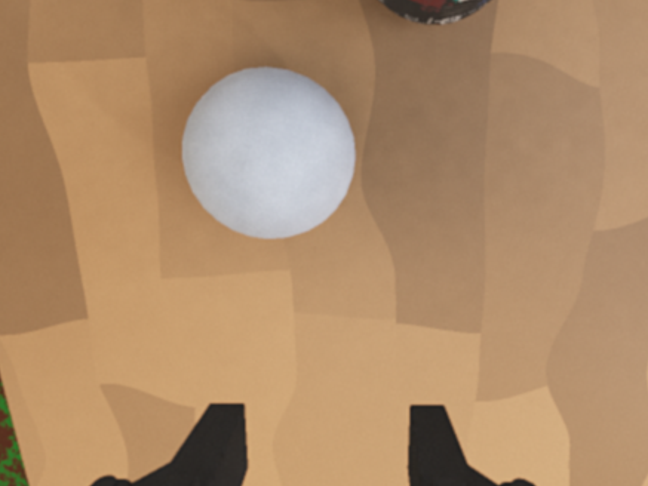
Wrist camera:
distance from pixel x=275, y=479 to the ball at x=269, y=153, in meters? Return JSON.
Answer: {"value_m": 0.20}
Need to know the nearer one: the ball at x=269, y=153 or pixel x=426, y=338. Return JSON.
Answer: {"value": "ball at x=269, y=153"}
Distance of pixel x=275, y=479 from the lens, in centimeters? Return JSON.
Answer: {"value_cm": 29}
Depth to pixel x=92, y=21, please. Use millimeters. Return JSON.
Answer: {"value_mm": 232}
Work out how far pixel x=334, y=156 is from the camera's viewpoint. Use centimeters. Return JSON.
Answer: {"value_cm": 18}
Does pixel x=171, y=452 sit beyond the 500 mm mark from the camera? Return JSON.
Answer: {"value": false}
